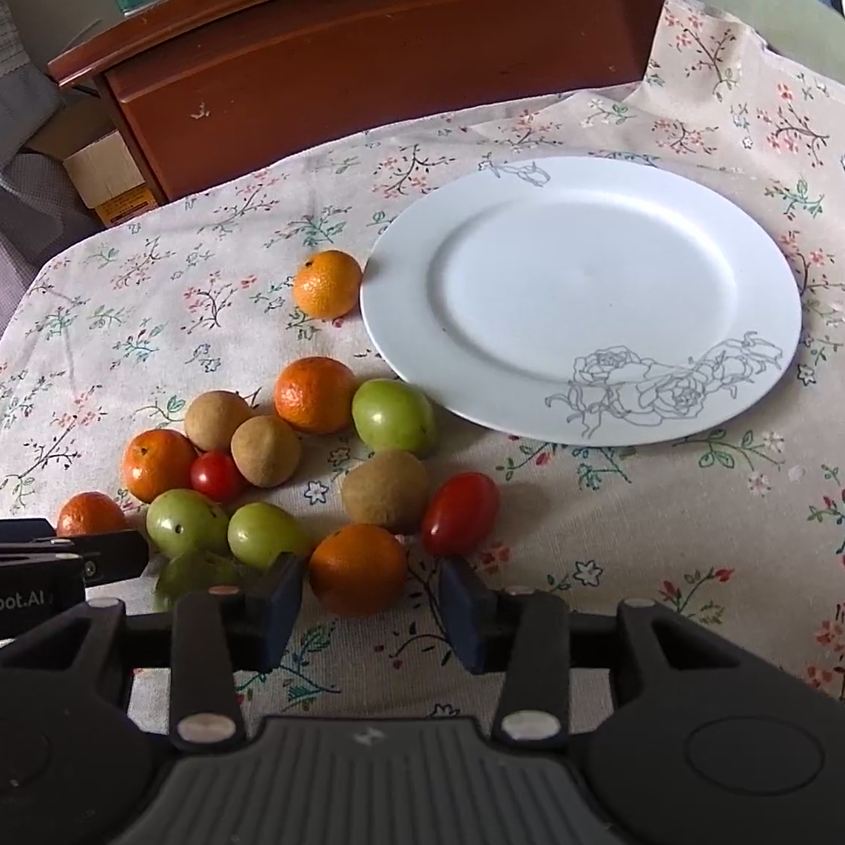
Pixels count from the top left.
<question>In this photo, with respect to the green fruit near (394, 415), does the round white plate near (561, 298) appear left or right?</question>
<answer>Right.</answer>
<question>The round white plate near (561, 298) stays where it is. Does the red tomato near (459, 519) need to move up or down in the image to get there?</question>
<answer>Up.</answer>
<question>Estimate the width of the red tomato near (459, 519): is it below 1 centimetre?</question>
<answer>No.</answer>
